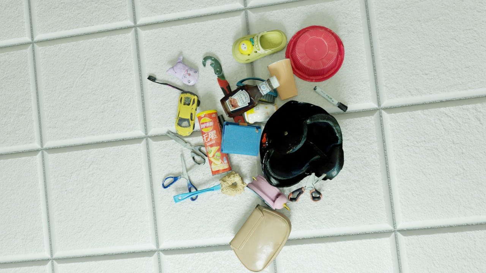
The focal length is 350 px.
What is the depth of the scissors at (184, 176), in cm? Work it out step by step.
Opposite edges: (183, 156), (162, 187)
True size across the line of sight: about 12.9 cm
Size in pixels = sqrt((183 - 162)^2 + (187 - 156)^2) = 37 px
Distance from the camera = focal length * true size / size in pixels = 350 * 12.9 / 37 = 122.0 cm
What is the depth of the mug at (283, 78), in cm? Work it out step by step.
Opposite edges: (277, 61), (290, 98)
True size across the line of sight: about 12.9 cm
Size in pixels = sqrt((290 - 277)^2 + (98 - 61)^2) = 39 px
Distance from the camera = focal length * true size / size in pixels = 350 * 12.9 / 39 = 115.8 cm
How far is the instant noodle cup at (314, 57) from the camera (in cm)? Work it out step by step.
Opposite edges: (285, 53), (344, 53)
True size across the line of sight: about 19.4 cm
Size in pixels = 344 - 285 = 59 px
Distance from the camera = focal length * true size / size in pixels = 350 * 19.4 / 59 = 115.1 cm
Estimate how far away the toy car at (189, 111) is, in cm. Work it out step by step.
Opposite edges: (190, 92), (183, 136)
True size across the line of sight: about 15.5 cm
Size in pixels = sqrt((190 - 183)^2 + (136 - 92)^2) = 45 px
Distance from the camera = focal length * true size / size in pixels = 350 * 15.5 / 45 = 120.6 cm
